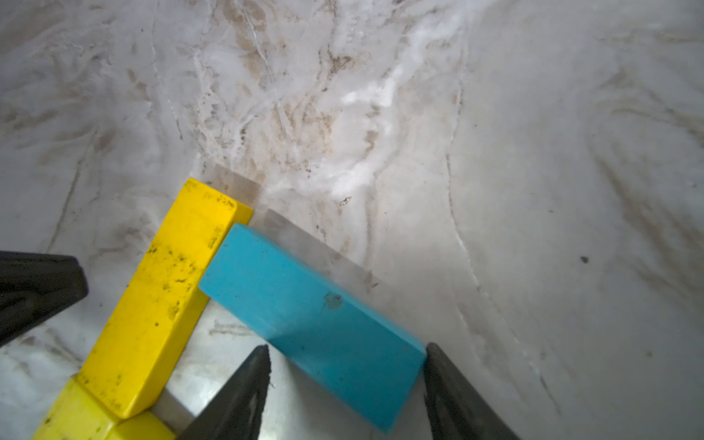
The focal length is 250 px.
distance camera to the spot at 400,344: 9 centimetres.
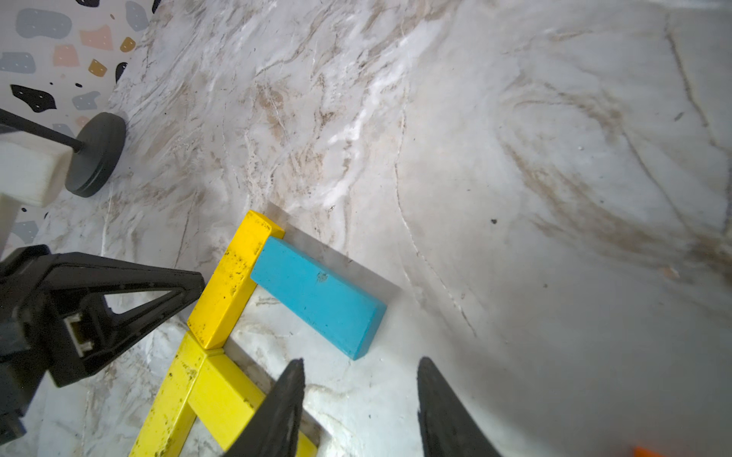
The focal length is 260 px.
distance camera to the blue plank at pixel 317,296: 15 centimetres.
